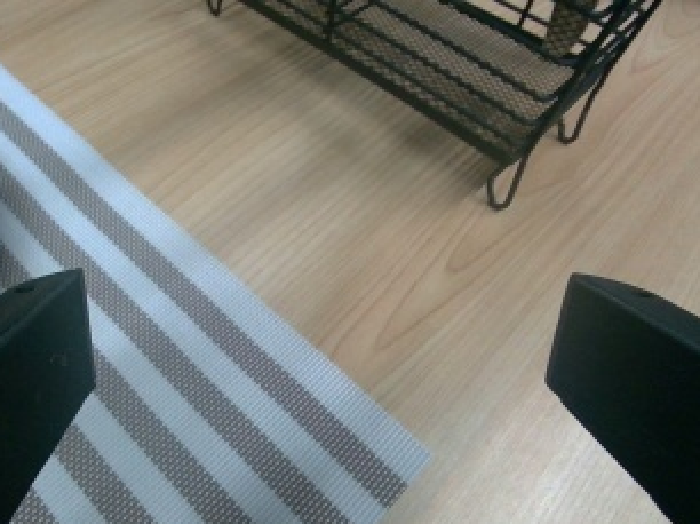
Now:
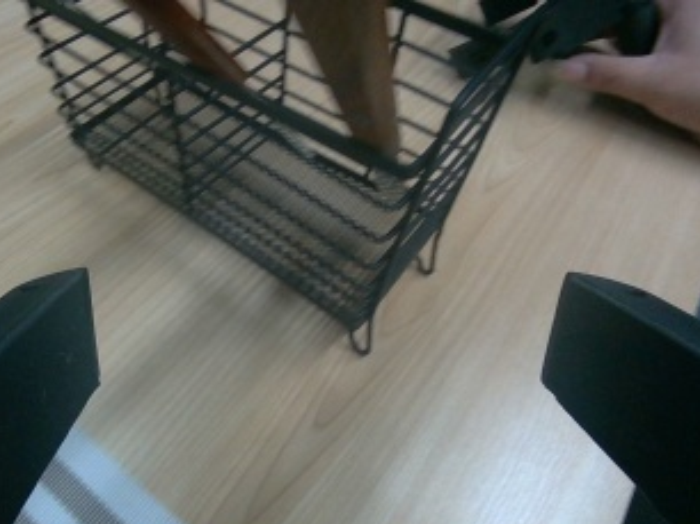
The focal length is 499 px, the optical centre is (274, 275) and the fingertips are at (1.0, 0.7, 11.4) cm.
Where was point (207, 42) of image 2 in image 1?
out of view
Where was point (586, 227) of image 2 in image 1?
out of view
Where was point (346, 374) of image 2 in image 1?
[481, 225]
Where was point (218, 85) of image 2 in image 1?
out of view
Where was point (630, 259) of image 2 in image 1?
out of view
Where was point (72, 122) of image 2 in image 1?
out of view
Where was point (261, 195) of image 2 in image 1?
[402, 39]
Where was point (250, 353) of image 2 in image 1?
[378, 196]
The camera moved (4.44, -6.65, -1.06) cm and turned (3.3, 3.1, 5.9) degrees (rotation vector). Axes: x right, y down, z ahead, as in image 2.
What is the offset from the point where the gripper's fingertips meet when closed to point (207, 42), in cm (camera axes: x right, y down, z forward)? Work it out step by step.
Same point in image 1: out of view, so can't triangulate
Depth by eye ≈ 15.1 cm
Right of the camera = (x − centre x) × depth ÷ focal length = (207 − 274) × 15.1 ÷ 499 = -2.0 cm
Down from the camera = (y − centre y) × depth ÷ focal length = (42 − 275) × 15.1 ÷ 499 = -7.1 cm
From the fingertips = (right, down, depth) − fingertips = (-2.0, -7.1, 15.1) − (1.0, 0.7, 11.4) = (-3.0, -7.8, 3.7) cm
Is that point where the fingertips would close? no
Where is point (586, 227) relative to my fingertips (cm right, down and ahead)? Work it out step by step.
Same point in image 1: out of view, so can't triangulate
Depth by eye ≈ 29.6 cm
Right of the camera ≈ 18.7 cm
Down from the camera ≈ -2.9 cm
From the fingertips = (right, down, depth) − fingertips = (18.7, -2.9, 29.6) − (1.0, 0.7, 11.4) = (17.7, -3.6, 18.2) cm
Is that point where the fingertips would close? no
